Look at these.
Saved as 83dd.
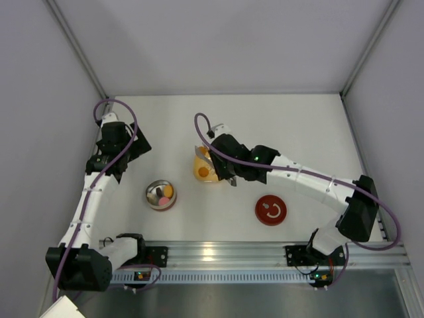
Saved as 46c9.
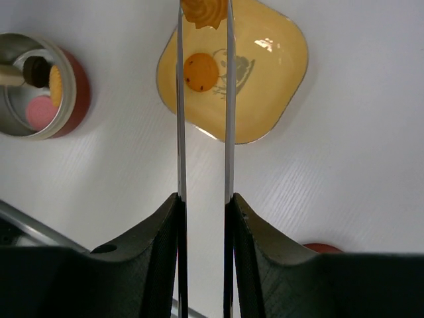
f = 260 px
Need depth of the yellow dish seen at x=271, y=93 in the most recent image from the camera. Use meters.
0.295 metres

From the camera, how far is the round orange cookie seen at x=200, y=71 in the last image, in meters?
0.296 metres

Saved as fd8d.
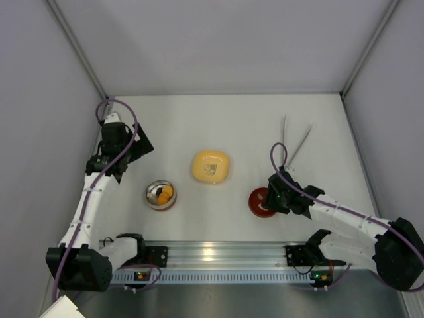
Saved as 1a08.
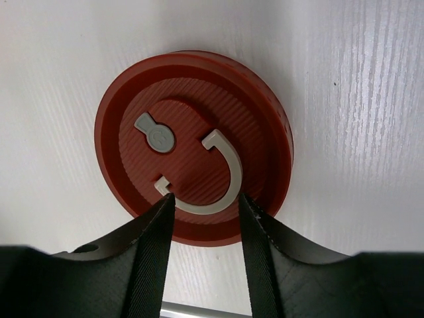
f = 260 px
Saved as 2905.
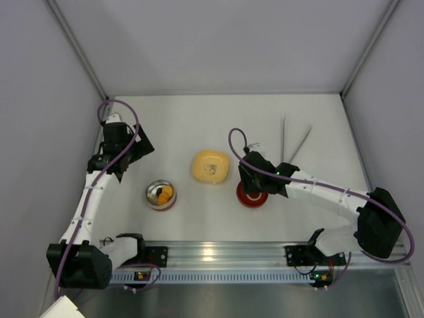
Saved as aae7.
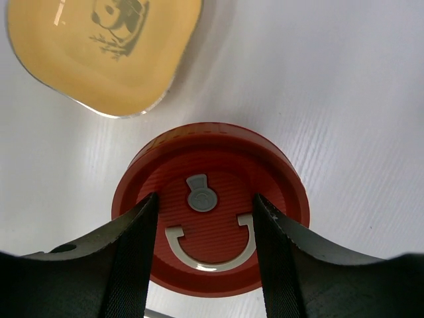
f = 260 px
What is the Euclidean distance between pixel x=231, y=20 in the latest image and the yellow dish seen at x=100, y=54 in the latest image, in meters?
0.120 metres

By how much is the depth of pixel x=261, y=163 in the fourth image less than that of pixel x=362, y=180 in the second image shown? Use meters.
0.176 metres

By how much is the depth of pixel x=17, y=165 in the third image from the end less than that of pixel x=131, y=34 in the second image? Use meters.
0.096 metres

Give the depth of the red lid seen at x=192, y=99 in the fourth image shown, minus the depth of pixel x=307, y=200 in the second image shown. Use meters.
-0.187 metres

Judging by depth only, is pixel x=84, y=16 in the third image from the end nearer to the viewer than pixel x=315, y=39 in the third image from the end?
No

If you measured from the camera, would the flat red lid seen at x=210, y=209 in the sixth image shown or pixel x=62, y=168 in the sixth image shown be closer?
The flat red lid seen at x=210, y=209 in the sixth image shown

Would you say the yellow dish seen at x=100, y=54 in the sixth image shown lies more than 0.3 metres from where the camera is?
No

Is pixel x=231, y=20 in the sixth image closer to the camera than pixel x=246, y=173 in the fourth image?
No

